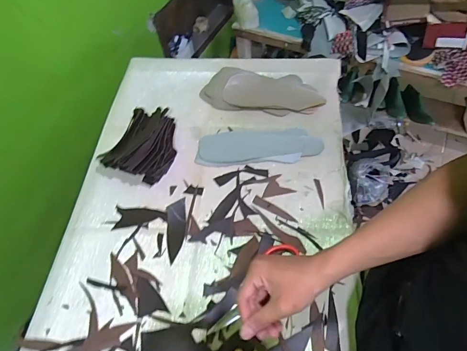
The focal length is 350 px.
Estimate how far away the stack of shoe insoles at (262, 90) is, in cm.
95.5
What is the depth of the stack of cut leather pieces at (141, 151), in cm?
81.5
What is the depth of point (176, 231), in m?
0.728
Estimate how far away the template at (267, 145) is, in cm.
86.0
